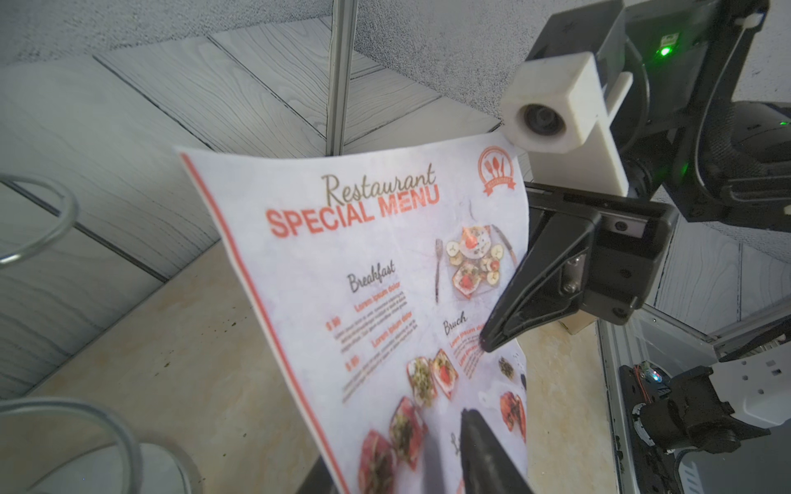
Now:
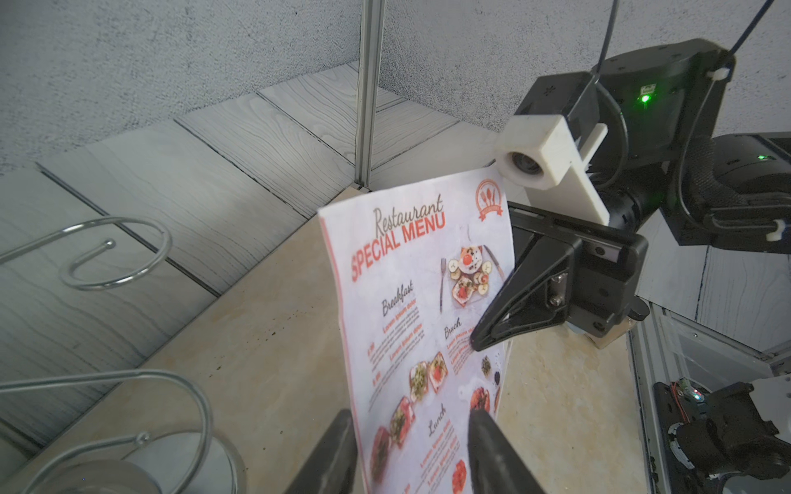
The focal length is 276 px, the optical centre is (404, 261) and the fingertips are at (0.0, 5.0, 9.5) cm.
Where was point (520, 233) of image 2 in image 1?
[531, 211]
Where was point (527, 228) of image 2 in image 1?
[536, 206]
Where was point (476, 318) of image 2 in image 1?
[486, 313]
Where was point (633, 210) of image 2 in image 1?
[644, 183]
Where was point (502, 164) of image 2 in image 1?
[512, 125]
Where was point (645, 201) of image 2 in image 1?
[654, 174]
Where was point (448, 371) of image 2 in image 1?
[459, 374]
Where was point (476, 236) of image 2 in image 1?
[482, 214]
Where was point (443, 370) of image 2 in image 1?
[451, 371]
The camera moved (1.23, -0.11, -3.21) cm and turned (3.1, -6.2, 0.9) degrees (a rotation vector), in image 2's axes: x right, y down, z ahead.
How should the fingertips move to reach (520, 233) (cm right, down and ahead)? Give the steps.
In image 1: (531, 211)
Lens distortion: small
Corrected for the turn = (531, 211) rotated by (-3.1, 6.2, -0.9) degrees = (567, 222)
Shift in x = 567 - 520 = 47 px
Pixels from centre = 567 - 404 = 163 px
Depth = (focal length * move right - pixels from centre * move ahead) / shift = (276 * 1.23 - 163 * (-3.21)) / 47 = (339.48 - (-523.23)) / 47 = 862.71 / 47 = 18.4 cm
Right of the camera ≈ 7.7 cm
Down from the camera ≈ -1.7 cm
From the fingertips = (right, down, depth) - fingertips = (7.7, -1.7, 18.4) - (0.0, 5.0, 9.5) = (7.7, -6.7, 8.9) cm
Between the fingers? no
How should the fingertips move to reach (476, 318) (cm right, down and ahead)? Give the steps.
In image 1: (486, 313)
Lens distortion: small
Corrected for the turn = (486, 313) rotated by (-3.1, 6.2, -0.9) degrees = (522, 329)
Shift in x = 522 - 476 = 46 px
Pixels from centre = 522 - 404 = 118 px
Depth = (focal length * move right - pixels from centre * move ahead) / shift = (276 * 1.23 - 118 * (-3.21)) / 46 = (339.48 - (-378.78)) / 46 = 718.26 / 46 = 15.6 cm
Right of the camera ≈ 4.1 cm
Down from the camera ≈ 3.0 cm
From the fingertips = (right, down, depth) - fingertips = (4.1, 3.0, 15.6) - (0.0, 5.0, 9.5) = (4.1, -2.0, 6.1) cm
Between the fingers? no
